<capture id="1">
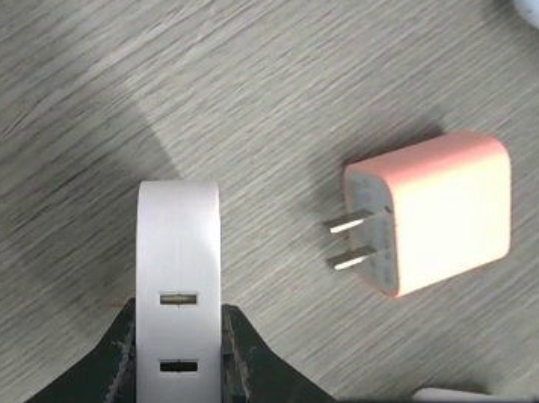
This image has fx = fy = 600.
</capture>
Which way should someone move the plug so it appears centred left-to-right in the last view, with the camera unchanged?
left
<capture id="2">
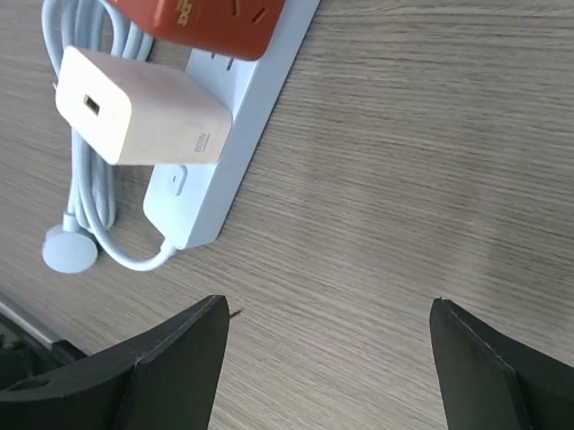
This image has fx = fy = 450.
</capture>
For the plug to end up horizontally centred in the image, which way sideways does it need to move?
right
